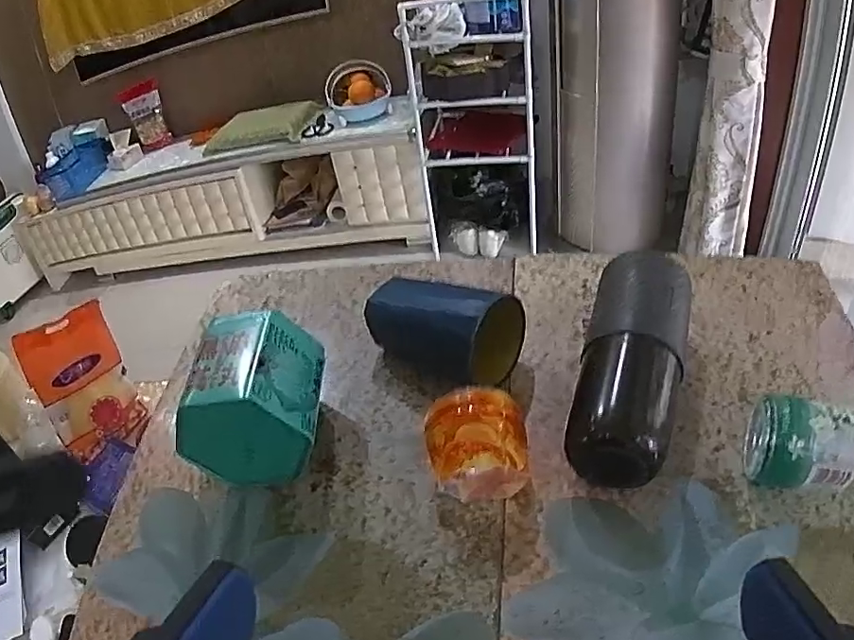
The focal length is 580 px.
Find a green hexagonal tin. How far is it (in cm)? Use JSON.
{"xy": [251, 398], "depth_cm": 34.1}
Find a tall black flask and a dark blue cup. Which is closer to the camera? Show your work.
Tall black flask: pixel (629, 379), depth ≈ 36.9 cm
Dark blue cup: pixel (444, 327), depth ≈ 42.0 cm
Compare the depths: 36.9 < 42.0
Closer to the camera: tall black flask
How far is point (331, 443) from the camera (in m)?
0.435
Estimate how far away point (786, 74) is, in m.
1.217
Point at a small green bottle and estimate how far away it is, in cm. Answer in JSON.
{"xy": [809, 441], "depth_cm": 33.5}
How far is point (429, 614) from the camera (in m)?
0.342
